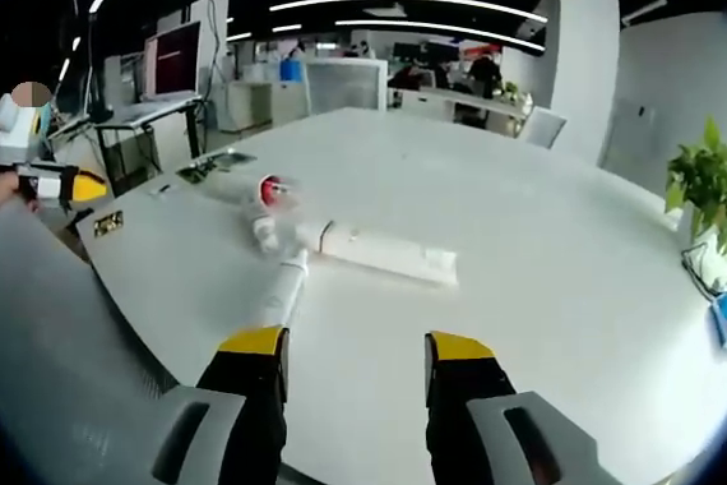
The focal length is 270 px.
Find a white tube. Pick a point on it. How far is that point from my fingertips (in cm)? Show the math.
Where the fingertips would meet: at (375, 318), depth ~ 12.8 cm
White tube: at (397, 255), depth ~ 28.3 cm
Ahead = object depth - fingertip depth = 28.3 - 12.8 = 15.5 cm
Right of the fingertips ~ 3.6 cm
Down from the fingertips ~ -0.4 cm
Distance = sqrt(ahead**2 + right**2 + down**2) = sqrt(15.5**2 + 3.6**2 + (-0.4)**2) = 15.9 cm
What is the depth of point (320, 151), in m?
0.62
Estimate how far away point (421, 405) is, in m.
0.16
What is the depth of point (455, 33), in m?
4.35
